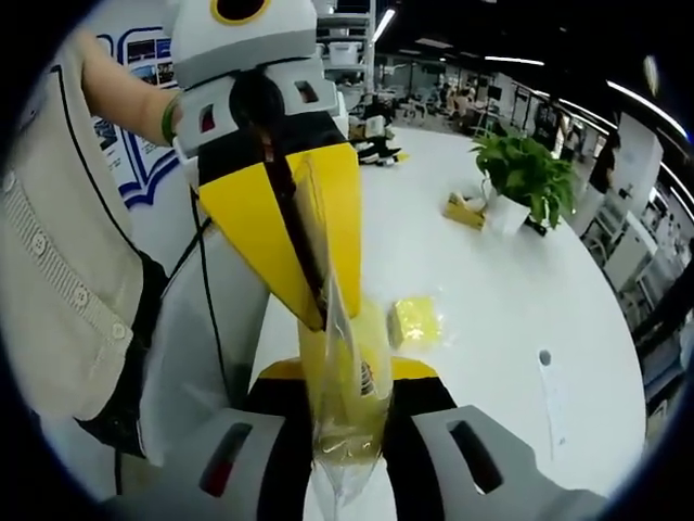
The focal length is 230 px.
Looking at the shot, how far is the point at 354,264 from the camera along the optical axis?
0.211 feet

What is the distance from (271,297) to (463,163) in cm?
114.6

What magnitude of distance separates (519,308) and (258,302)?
0.601 meters

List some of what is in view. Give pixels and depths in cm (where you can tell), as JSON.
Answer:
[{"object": "clear plastic bag", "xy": [338, 380]}, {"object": "white bench", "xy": [499, 293], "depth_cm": 46.1}, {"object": "potted plant", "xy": [526, 174], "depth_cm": 44.7}]

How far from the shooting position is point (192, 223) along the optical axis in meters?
1.585

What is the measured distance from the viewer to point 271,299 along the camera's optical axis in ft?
1.487

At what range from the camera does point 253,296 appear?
442mm

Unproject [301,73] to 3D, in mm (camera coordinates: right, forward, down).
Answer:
(-24, 86, -92)

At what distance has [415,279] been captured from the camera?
0.496 m

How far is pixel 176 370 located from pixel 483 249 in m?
0.752

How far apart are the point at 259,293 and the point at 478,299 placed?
48.4 cm

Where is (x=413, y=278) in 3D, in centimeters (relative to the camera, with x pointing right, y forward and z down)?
(14.5, 49.8, 4.9)

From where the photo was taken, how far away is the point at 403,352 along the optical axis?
1.236ft

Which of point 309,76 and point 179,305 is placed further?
point 179,305

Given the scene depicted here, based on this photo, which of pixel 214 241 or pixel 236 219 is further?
pixel 214 241

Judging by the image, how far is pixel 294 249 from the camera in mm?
62

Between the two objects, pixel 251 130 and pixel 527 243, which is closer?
pixel 251 130

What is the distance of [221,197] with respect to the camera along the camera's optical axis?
6.0 cm
